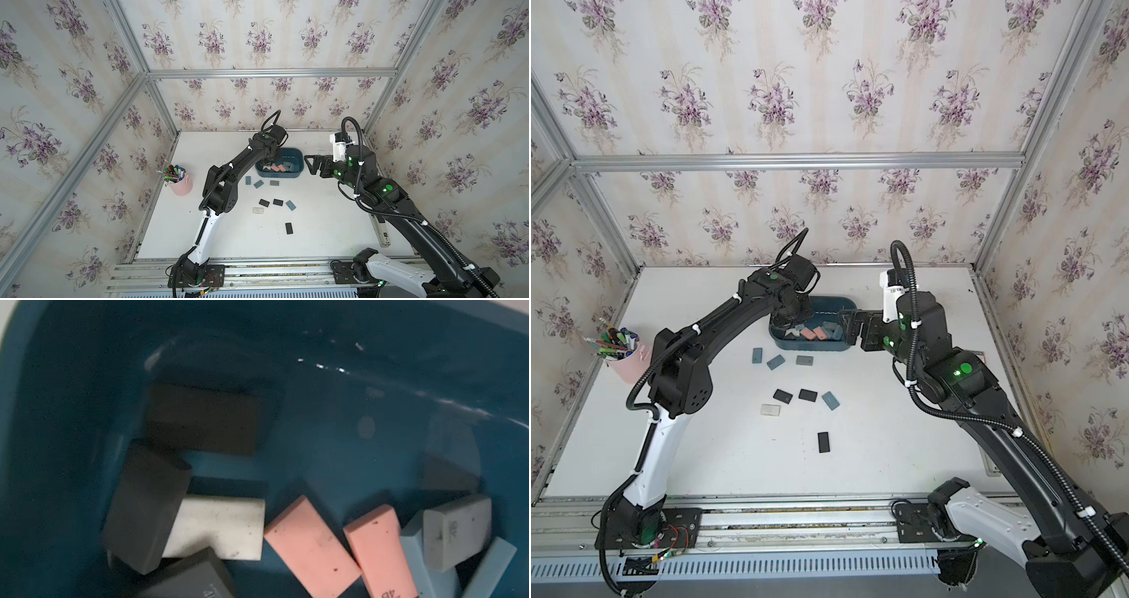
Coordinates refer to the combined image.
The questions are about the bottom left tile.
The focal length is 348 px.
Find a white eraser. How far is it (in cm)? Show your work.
Position in the image: (218, 535)
Endpoints: (213, 549), (215, 496)
Size in the image = √((215 - 213)² + (549 - 496)²) = 53 px
Actual size ≈ 2.1 cm
Depth = focal length × actual size / size in the image = 348 × 2.1 / 53 = 13.8 cm
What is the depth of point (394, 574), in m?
0.17
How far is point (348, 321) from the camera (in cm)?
12.3
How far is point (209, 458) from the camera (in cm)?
15.2
